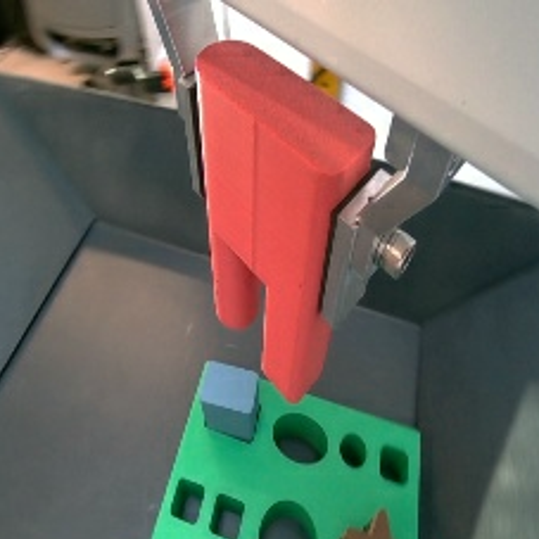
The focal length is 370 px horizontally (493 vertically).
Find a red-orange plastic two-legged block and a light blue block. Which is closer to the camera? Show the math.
Red-orange plastic two-legged block: at (281, 155), depth ≈ 10.9 cm
Light blue block: at (229, 395), depth ≈ 33.7 cm
Depths: 10.9 < 33.7
Answer: red-orange plastic two-legged block
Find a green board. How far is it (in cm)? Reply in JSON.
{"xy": [366, 466], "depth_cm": 35.7}
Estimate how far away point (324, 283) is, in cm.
12.9
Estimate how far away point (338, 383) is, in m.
0.450
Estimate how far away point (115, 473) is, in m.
0.405
